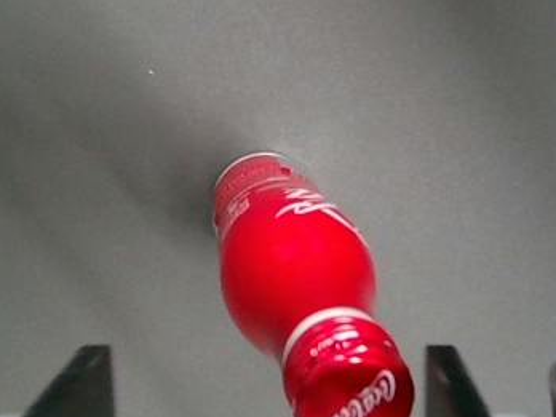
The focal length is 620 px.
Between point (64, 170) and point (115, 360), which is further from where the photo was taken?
point (115, 360)

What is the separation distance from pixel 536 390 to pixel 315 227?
25.6 cm

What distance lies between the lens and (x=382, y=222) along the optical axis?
322 millimetres

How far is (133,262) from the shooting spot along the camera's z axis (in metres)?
0.303

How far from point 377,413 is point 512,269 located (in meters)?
0.239

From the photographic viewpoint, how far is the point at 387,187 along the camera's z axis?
1.044 feet

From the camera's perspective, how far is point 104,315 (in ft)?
1.007

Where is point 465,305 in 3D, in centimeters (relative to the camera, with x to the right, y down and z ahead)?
(10.4, 5.4, 34.4)

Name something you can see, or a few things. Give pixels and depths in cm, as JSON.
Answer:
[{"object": "coke bottle", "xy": [301, 302], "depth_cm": 15.7}]

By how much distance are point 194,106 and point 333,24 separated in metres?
0.078

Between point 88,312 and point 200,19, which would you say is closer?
point 200,19

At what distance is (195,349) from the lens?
12.60 inches

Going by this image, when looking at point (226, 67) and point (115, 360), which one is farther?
point (115, 360)

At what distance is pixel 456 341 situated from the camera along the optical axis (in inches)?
13.71

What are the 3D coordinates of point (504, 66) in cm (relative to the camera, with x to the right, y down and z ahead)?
(11.9, -7.5, 31.5)

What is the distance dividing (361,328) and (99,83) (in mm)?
192

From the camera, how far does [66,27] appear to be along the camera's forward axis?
27.1 cm

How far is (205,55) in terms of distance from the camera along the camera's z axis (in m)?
0.285
